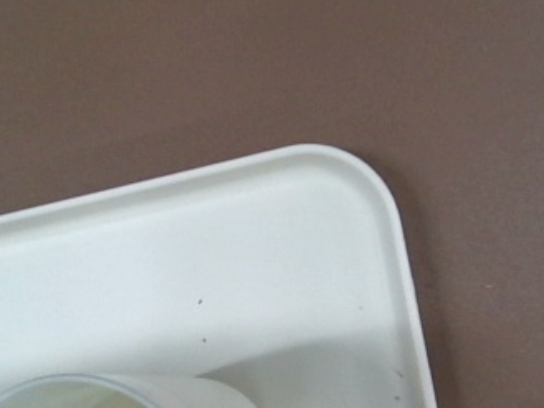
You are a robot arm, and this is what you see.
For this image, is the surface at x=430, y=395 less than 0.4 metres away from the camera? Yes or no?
yes
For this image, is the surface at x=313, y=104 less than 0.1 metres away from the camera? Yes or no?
no
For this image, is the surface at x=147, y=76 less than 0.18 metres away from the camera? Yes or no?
no
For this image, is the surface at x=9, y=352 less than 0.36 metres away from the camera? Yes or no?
yes
